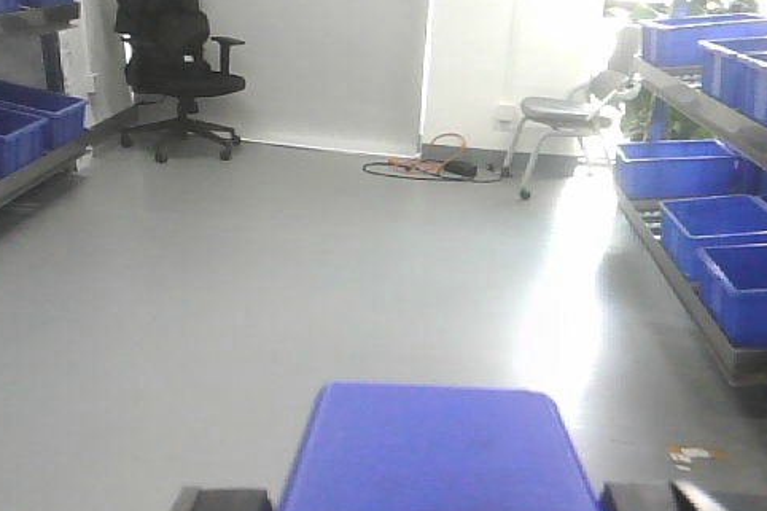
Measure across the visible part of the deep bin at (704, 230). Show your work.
Physical size ≈ 36.7 cm
Opposite edges: (665, 248), (766, 204)
Size in pixels = √((766 − 665)² + (248 − 204)²) = 110 px
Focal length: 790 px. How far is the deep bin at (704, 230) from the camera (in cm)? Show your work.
Depth = focal length × physical size / size in pixels = 790 × 36.7 / 110 = 263.6 cm
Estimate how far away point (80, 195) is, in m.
3.419
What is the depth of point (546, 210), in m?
3.727
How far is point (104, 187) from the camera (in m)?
3.538
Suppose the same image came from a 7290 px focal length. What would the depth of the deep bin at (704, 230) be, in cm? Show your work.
Depth = focal length × physical size / size in pixels = 7290 × 36.7 / 110 = 2432.2 cm
